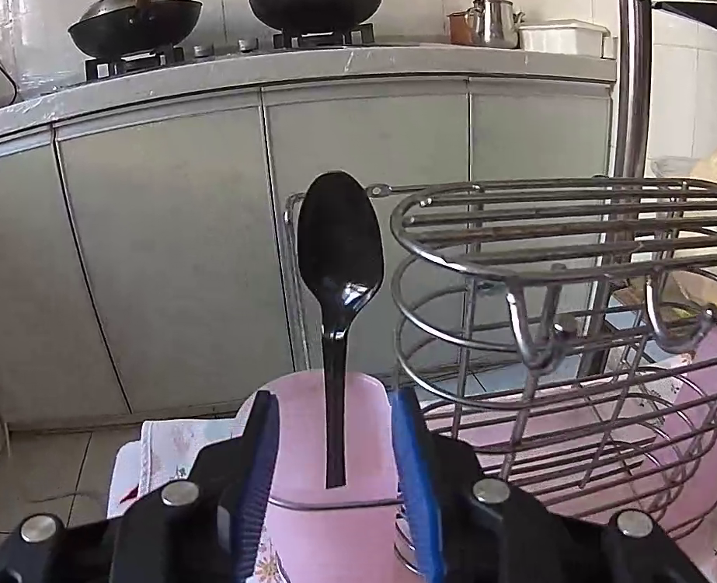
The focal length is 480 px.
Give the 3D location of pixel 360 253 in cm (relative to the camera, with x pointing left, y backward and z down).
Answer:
(-0.1, -17.0, -1.3)

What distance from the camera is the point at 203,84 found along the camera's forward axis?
0.73 m

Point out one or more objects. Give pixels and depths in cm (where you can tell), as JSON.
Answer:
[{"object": "wire utensil rack", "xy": [568, 284]}, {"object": "black plastic spoon", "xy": [340, 260], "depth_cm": 17.2}]

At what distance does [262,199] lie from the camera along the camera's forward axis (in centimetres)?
85.4

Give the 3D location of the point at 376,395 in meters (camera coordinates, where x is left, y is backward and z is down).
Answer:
(-0.007, -0.175, 0.039)

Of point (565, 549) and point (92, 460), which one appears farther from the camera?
point (92, 460)

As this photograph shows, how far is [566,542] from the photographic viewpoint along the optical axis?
69 millimetres

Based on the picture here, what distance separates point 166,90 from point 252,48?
0.23 meters

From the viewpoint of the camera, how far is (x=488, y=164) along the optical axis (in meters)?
0.93

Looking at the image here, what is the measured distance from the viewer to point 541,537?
66 millimetres

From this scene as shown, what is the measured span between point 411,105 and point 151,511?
871 millimetres

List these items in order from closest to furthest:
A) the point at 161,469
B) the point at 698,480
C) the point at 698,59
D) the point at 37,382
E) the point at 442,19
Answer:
the point at 698,480 < the point at 161,469 < the point at 698,59 < the point at 37,382 < the point at 442,19

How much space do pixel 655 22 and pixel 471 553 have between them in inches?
41.82

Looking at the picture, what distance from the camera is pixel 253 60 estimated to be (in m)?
0.73

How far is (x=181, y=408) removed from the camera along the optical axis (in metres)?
1.02

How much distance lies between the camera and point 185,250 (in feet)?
2.83

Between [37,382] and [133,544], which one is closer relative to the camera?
[133,544]

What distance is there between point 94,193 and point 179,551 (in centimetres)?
86.5
